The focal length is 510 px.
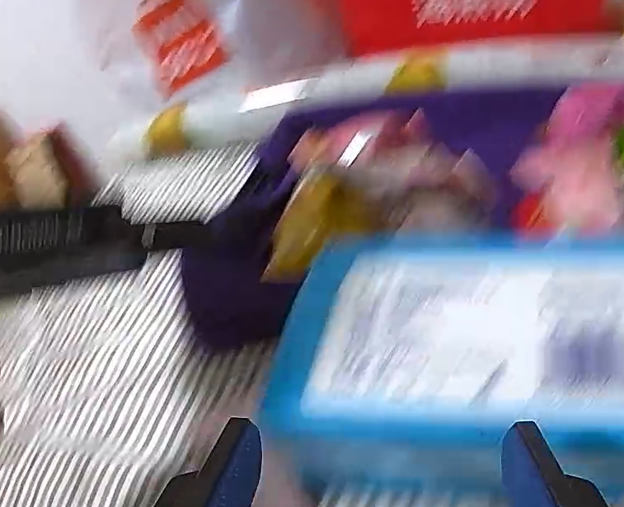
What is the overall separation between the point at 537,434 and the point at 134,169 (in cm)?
51.6

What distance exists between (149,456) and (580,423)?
207 mm

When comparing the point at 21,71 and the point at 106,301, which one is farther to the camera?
the point at 21,71

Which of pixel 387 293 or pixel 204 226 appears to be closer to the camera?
pixel 387 293

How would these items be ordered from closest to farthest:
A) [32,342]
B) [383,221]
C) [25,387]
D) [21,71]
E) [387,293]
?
1. [387,293]
2. [383,221]
3. [25,387]
4. [32,342]
5. [21,71]

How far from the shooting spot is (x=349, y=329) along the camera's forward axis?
0.182m

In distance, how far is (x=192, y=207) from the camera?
1.401ft

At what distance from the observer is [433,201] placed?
0.862 ft

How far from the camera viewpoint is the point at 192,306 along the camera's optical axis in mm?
279

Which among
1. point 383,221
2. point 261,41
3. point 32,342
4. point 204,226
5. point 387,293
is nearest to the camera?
point 387,293

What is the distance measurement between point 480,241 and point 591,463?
3.81 inches

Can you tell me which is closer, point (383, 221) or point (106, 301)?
point (383, 221)

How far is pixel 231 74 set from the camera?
1.486ft

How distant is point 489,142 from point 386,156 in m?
0.107

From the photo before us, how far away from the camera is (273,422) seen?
0.168 meters

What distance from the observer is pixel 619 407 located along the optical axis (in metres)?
0.124

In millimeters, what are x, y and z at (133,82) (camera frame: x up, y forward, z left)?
(184, 503, 194)

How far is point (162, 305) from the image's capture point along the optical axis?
336 millimetres

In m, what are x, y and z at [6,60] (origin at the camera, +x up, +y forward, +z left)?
(0.342, 0.723, 0.540)

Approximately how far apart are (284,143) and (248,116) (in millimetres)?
82

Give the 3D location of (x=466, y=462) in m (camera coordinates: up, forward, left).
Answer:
(-0.067, 0.149, -0.049)

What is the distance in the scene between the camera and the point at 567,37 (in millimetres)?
358

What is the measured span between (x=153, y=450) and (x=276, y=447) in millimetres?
99
